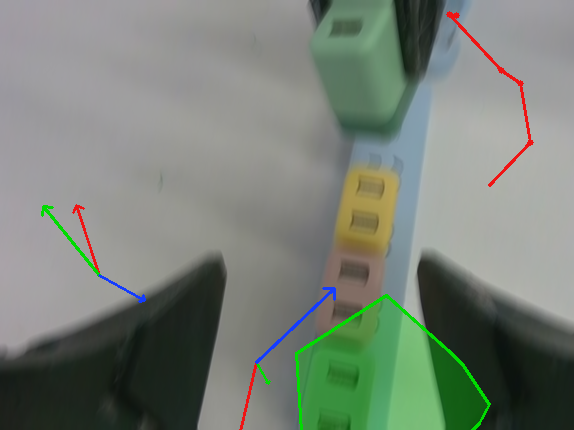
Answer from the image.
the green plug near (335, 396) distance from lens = 15.6 cm
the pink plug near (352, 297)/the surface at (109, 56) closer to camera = the pink plug near (352, 297)
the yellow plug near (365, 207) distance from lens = 18.5 cm
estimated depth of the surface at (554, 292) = 23.2 cm
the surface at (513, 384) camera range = 7.1 cm
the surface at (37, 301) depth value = 26.2 cm
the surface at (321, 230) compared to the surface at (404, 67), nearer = the surface at (404, 67)
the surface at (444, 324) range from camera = 11.1 cm
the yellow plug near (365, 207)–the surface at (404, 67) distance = 6.4 cm
